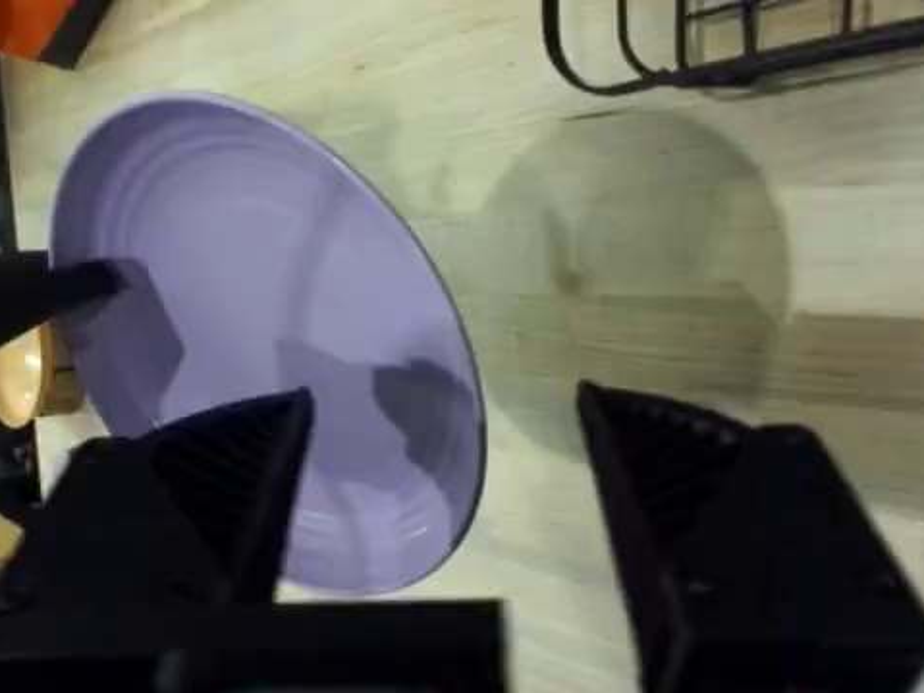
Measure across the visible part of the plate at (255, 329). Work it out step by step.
True size ≈ 16.8 cm
Edges: (68, 160), (476, 509)
Size in pixels = √((476 − 68)² + (509 − 160)²) = 537 px
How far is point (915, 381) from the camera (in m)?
0.283
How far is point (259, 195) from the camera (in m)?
0.220
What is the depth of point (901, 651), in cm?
13.9
